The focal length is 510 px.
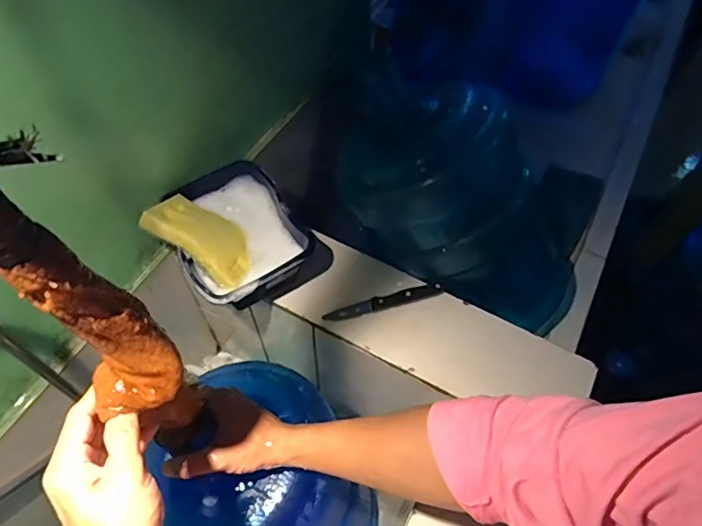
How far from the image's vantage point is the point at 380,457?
43.2cm

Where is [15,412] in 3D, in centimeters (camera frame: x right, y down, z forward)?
(-41.9, 18.7, 63.1)

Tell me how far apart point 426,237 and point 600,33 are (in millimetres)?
872

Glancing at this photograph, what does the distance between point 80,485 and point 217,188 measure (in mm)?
490

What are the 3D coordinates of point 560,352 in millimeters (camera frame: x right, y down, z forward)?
(281, 120, 676)

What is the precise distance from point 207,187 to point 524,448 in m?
0.559

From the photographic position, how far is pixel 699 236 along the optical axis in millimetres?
948

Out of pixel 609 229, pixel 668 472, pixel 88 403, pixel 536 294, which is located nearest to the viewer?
pixel 668 472

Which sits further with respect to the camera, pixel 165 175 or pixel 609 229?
pixel 609 229

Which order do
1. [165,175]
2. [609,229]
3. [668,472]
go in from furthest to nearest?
[609,229] > [165,175] > [668,472]

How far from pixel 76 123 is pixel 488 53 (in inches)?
40.08

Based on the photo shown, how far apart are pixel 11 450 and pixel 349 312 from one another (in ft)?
1.575

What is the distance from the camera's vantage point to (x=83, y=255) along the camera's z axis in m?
0.685

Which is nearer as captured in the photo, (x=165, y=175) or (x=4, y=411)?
(x=4, y=411)

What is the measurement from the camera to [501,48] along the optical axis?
4.071 ft

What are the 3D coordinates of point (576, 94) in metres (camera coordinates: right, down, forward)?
(0.617, -0.460, 1.382)

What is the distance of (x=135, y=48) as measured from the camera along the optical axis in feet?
2.110

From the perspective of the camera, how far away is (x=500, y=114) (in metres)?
0.696

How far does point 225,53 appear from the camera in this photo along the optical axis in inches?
31.22

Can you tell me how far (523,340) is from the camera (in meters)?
0.684

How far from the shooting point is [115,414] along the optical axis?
0.347m

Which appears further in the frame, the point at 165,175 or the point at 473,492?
the point at 165,175

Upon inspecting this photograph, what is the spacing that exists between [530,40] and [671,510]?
1170 mm
